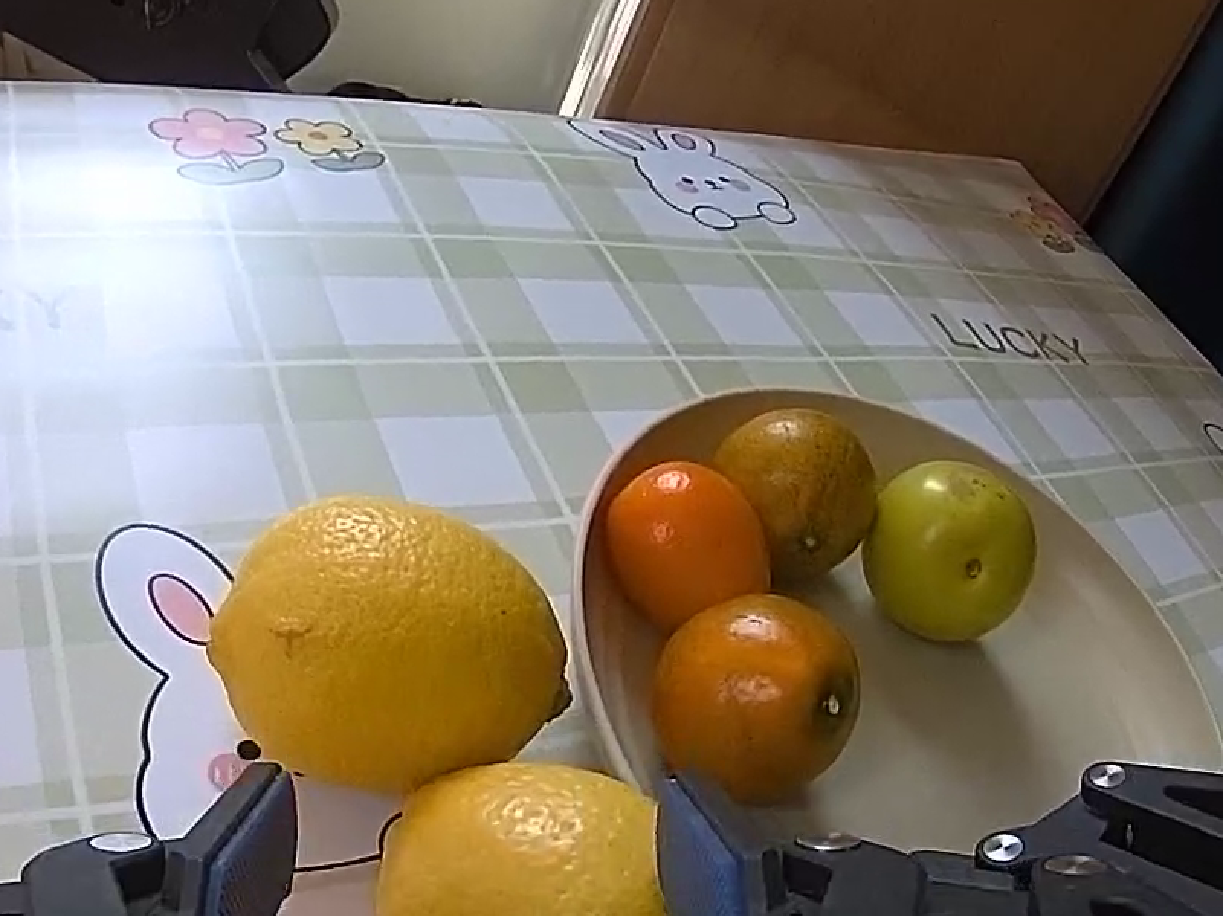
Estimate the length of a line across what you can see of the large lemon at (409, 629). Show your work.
Physical size ≈ 5.7 cm
Edge pixels: (224, 689), (540, 588)
Apparent size = √((540 − 224)² + (689 − 588)²) = 332 px
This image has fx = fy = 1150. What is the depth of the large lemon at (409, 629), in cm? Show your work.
Distance from the camera = focal length × physical size / apparent size = 1150 × 5.7 / 332 = 19.7 cm
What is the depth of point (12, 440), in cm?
24.7
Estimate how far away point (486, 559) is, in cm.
19.7
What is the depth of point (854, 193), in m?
0.478
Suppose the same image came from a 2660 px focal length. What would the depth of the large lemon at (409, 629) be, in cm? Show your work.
Distance from the camera = focal length × physical size / apparent size = 2660 × 5.7 / 332 = 45.7 cm
